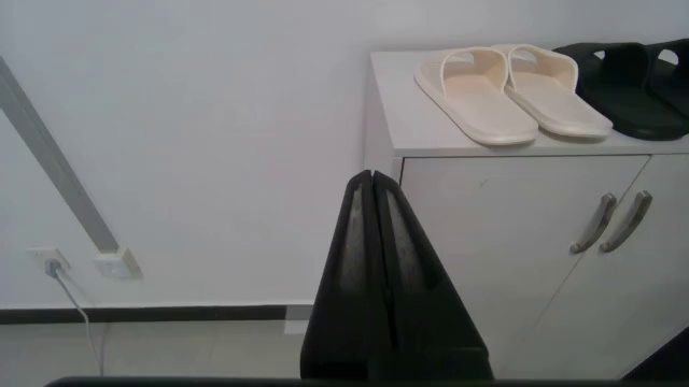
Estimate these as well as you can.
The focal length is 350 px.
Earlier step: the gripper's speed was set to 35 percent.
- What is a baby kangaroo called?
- A joey
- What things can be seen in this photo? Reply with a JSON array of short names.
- ["gripper", "cabinet", "cabinet handles", "slippers", "wall", "wall outlets", "plug", "cable", "floor"]
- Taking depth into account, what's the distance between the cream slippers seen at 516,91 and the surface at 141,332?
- I'd say 900 mm.
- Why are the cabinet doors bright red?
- The cabinet doors are not red; they are white.
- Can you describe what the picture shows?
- A dark gripper points toward a white wall and a white cabinet with a cream pair and a black pair of slippers on top, while a cable is plugged in at the lower left.
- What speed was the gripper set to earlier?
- The gripper's speed was set to 35 percent.
